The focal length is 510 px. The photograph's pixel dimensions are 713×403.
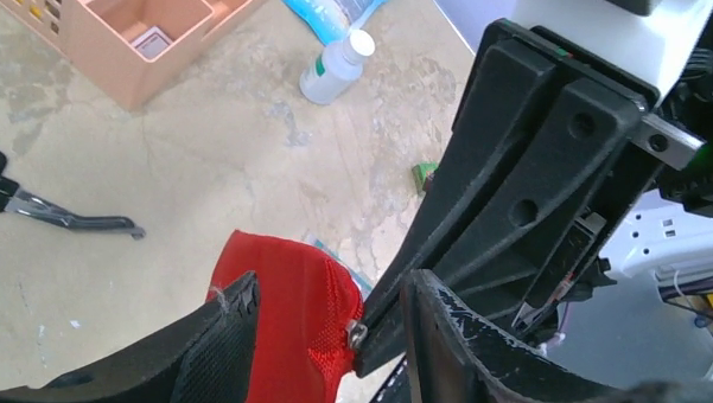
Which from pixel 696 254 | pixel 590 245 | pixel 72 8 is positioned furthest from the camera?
pixel 696 254

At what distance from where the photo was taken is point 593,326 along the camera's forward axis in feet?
2.281

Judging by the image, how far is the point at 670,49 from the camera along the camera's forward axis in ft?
0.494

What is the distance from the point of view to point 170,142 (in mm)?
472

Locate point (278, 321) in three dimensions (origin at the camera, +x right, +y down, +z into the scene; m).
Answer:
(-0.027, 0.042, 0.178)

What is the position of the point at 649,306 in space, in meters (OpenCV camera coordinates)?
(0.456, 0.163, 0.780)

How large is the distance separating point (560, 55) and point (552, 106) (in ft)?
0.054

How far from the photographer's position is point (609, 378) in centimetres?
68.0

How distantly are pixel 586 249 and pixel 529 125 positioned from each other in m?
0.055

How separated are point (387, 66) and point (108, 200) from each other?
0.377 m

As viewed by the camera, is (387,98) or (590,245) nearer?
(590,245)

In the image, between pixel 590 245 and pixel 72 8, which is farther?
pixel 72 8

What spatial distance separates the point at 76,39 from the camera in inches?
16.37

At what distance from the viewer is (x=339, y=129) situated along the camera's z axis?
22.94 inches

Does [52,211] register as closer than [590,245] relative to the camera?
No

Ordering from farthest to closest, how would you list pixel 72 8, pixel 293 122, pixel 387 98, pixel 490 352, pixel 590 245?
pixel 387 98 → pixel 293 122 → pixel 72 8 → pixel 590 245 → pixel 490 352

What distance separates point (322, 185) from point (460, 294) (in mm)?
373

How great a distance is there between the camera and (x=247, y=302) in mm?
123

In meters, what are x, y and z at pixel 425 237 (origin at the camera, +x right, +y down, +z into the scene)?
(0.024, 0.012, 0.176)

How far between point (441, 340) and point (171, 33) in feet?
1.524

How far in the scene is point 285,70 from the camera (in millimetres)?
567

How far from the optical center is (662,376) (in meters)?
0.744

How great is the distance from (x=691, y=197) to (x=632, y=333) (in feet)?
1.867
